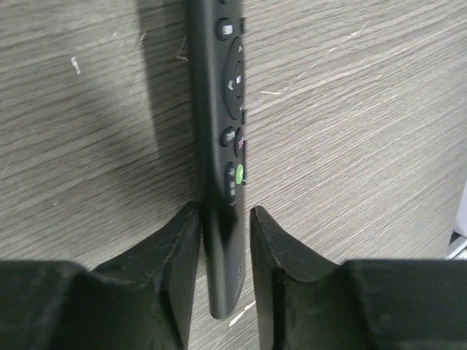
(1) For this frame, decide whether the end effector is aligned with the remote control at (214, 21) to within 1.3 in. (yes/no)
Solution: No.
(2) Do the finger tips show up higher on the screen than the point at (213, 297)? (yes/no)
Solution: Yes.
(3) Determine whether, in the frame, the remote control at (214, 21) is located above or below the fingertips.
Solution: Above.
